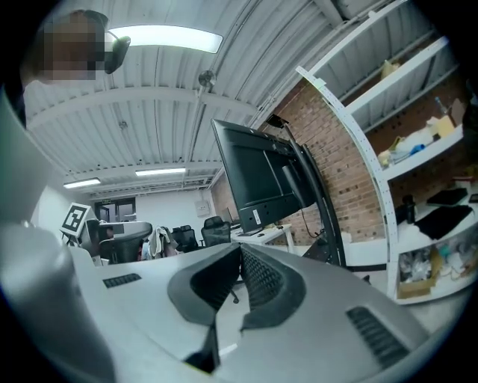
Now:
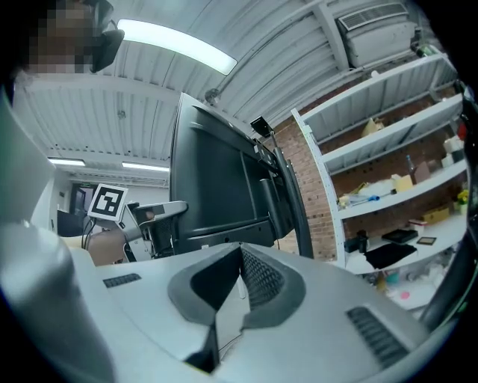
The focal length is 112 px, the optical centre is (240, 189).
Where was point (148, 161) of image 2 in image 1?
[161, 166]
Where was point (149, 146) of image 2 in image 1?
[159, 151]
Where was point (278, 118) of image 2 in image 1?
[284, 88]
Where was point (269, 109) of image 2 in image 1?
[272, 83]
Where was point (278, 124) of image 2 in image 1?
[285, 95]
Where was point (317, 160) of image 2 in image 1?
[342, 113]
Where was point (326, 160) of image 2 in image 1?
[352, 111]
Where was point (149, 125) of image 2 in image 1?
[153, 128]
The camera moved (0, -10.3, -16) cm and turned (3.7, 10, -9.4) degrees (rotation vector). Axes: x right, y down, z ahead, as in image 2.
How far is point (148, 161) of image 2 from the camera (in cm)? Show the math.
In image 1: (161, 166)
Lens distortion: too large to triangulate
Depth ≈ 240.1 cm
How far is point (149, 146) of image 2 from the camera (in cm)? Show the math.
In image 1: (159, 151)
Lens distortion: too large to triangulate
Depth ≈ 206.7 cm
